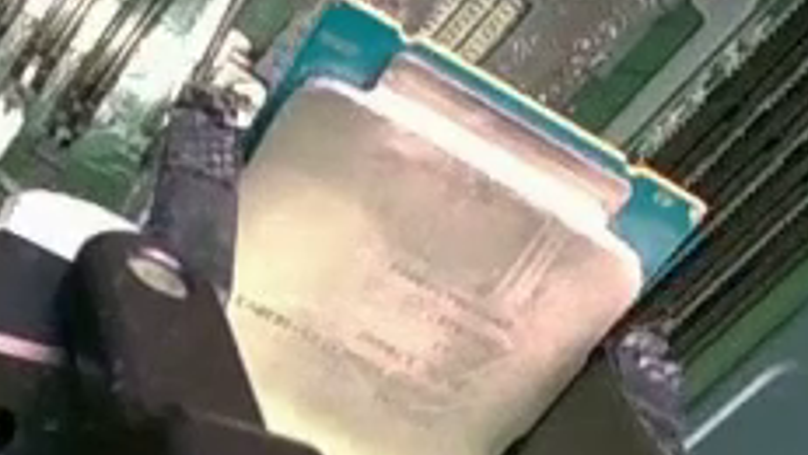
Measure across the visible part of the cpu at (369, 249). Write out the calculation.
Actual span ≈ 4.2 cm
Edges: (240, 170), (574, 374)
Apparent span = √((574 - 240)² + (374 - 170)²) = 391 px
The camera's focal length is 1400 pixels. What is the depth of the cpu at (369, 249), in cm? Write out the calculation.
Depth = focal length · actual span / apparent span = 1400 · 4.2 / 391 = 15.0 cm
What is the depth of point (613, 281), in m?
0.143
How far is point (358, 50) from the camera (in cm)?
13.6
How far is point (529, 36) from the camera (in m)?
0.244
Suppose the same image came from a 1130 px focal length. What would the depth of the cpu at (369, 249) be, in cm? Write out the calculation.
Depth = focal length · actual span / apparent span = 1130 · 4.2 / 391 = 12.1 cm
